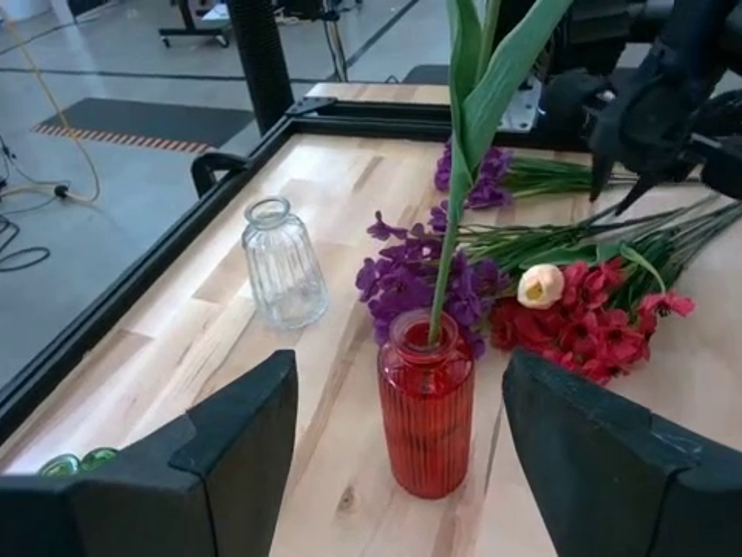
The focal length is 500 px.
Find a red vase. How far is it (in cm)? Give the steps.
Pixel: (425, 372)
Opposite edges: (382, 403), (472, 403)
Size in the image = 472 - 382 = 90 px
Real size: about 4.8 cm
Distance from the camera = focal length * real size / size in the image = 500 * 4.8 / 90 = 26.7 cm
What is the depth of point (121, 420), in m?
0.395
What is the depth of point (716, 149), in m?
0.381
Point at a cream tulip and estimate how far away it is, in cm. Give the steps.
Pixel: (543, 280)
Opposite edges: (518, 287), (563, 287)
Size in the image = 563 - 518 = 45 px
Real size: about 3.2 cm
Distance from the camera = focal length * real size / size in the image = 500 * 3.2 / 45 = 35.6 cm
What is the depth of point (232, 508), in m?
0.067
